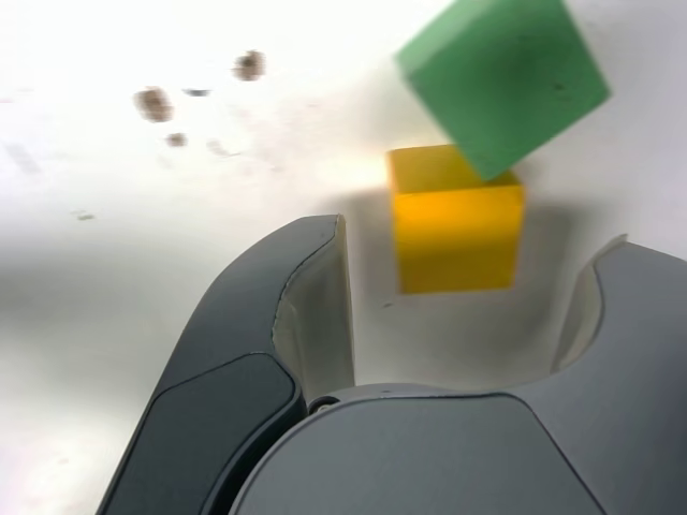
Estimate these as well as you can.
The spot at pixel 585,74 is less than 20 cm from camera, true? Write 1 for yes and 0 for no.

1

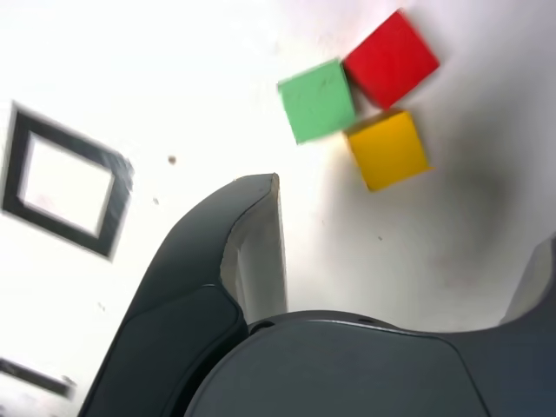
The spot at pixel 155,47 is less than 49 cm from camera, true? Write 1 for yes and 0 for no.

1

